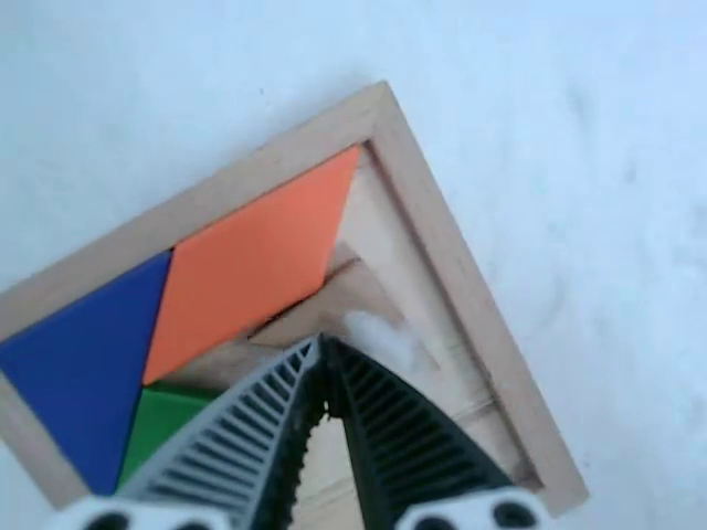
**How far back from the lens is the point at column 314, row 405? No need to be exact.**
Approximately 4 inches.

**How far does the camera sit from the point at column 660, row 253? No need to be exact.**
Approximately 5 inches.

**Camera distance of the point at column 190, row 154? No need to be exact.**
Approximately 5 inches.

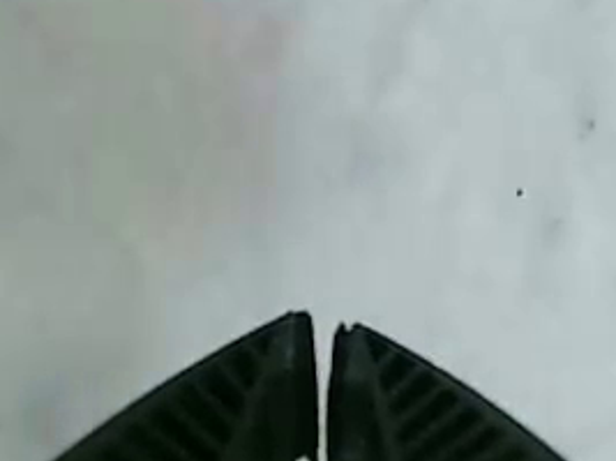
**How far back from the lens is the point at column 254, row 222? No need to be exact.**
Approximately 6 inches.

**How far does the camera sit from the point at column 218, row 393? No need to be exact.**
Approximately 5 inches.

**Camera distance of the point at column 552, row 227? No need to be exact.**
Approximately 6 inches.

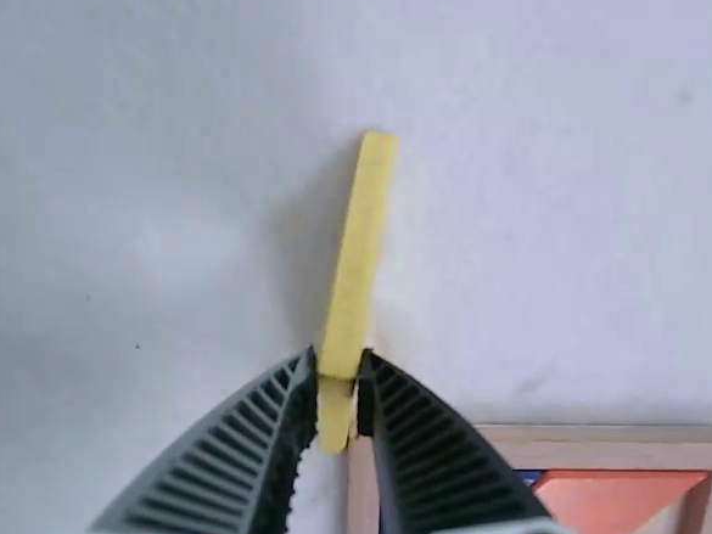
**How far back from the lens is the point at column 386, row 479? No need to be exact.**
Approximately 4 inches.

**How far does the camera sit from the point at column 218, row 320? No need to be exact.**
Approximately 6 inches.

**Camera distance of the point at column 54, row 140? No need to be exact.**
Approximately 6 inches.

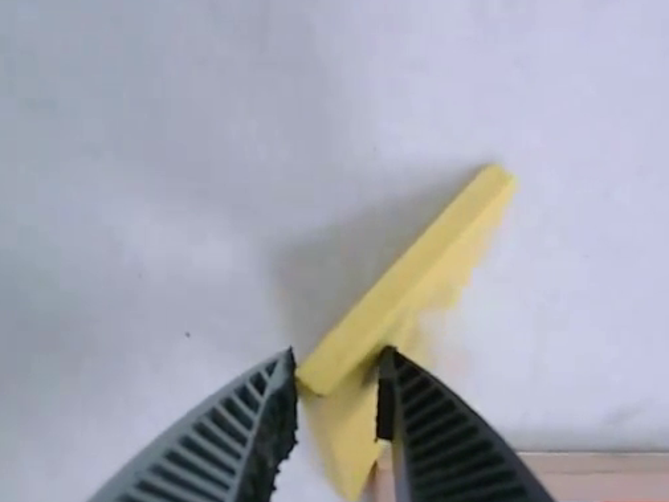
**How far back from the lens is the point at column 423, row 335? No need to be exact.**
Approximately 6 inches.

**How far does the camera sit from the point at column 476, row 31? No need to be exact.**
Approximately 5 inches.

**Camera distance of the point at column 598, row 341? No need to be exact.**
Approximately 6 inches.

